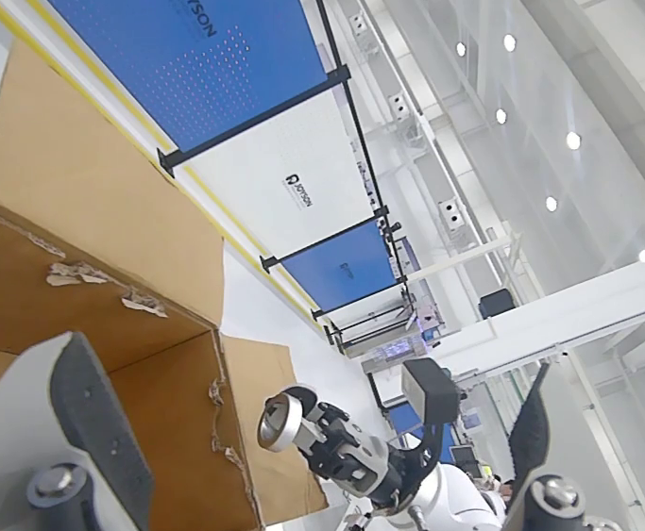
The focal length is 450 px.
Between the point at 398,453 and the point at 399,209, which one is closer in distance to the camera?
the point at 398,453

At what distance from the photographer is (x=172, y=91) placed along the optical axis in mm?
2349

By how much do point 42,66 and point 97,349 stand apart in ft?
0.879

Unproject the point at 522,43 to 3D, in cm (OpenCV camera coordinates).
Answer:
(271.9, -301.3, 665.5)

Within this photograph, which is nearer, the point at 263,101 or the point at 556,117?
the point at 263,101

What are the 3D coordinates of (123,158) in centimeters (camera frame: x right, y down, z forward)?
(-17.3, -9.2, 40.6)

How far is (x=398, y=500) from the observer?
0.393 m

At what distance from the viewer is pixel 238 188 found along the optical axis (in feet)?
9.895

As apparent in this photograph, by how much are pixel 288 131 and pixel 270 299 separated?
4.755 ft

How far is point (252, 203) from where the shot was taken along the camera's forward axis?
317.2 cm

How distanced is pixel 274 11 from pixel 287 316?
2.412 meters

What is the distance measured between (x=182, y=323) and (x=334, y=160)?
2650 millimetres

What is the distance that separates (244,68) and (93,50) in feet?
2.202

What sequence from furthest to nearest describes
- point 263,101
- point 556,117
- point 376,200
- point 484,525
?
point 556,117, point 376,200, point 263,101, point 484,525

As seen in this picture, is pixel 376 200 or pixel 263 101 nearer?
pixel 263 101

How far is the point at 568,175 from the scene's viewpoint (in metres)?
6.180

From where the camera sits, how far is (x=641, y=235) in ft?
17.859

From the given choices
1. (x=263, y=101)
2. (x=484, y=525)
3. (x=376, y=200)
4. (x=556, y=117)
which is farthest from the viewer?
(x=556, y=117)

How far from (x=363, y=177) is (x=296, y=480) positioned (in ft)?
9.290

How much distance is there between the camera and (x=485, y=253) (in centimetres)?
655.6

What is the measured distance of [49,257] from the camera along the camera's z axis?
333mm

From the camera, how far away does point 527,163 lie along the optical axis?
6.960 metres

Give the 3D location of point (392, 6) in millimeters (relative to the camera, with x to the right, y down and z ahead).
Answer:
(1114, -4171, 8001)
